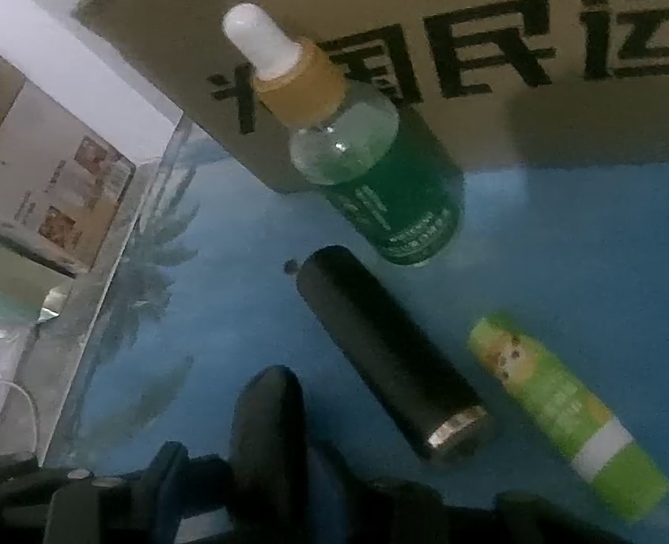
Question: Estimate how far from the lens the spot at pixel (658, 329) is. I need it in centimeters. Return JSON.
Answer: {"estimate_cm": 16}

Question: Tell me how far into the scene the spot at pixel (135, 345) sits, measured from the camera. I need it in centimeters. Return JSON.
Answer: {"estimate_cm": 27}

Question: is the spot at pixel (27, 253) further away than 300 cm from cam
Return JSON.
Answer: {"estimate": false}

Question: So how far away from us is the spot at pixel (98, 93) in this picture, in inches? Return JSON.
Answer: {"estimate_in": 47}

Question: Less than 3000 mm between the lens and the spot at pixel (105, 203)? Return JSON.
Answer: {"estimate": true}

